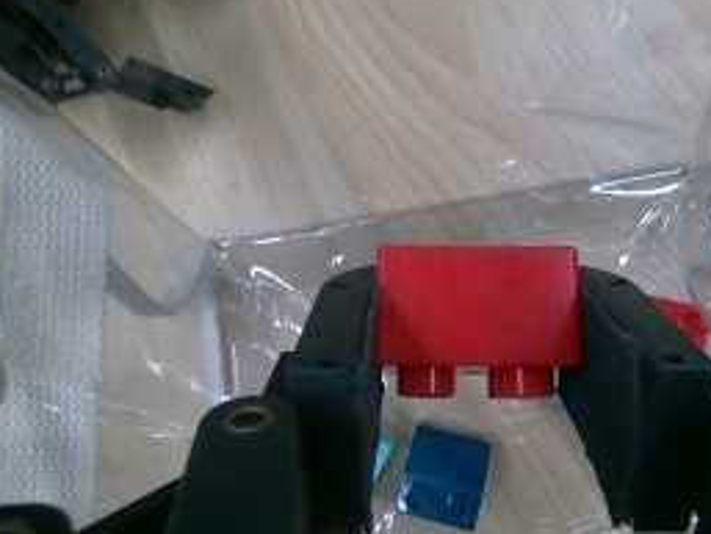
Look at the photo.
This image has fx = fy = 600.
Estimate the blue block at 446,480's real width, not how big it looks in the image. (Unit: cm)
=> 3
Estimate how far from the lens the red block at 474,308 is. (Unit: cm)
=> 9
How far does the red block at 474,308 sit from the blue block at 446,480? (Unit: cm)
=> 16
